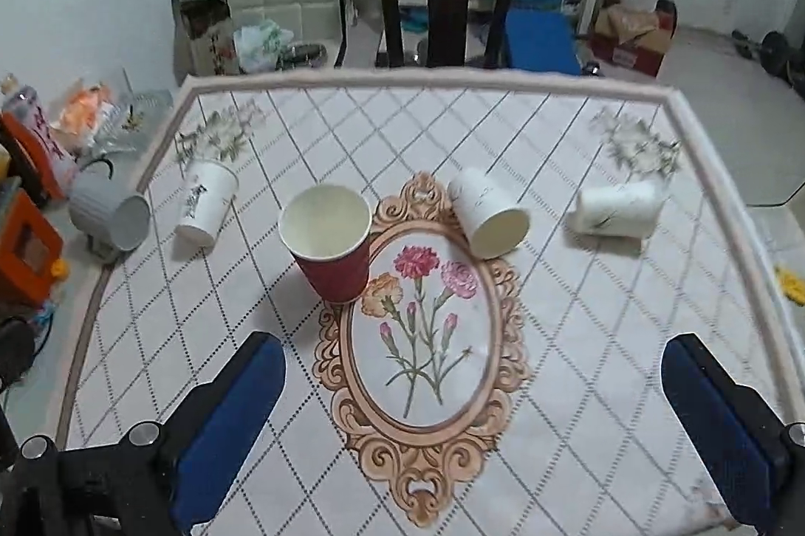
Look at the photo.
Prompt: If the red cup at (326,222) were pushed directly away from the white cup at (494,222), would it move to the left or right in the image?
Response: Left

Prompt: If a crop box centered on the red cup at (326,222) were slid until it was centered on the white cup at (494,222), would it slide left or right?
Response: Right

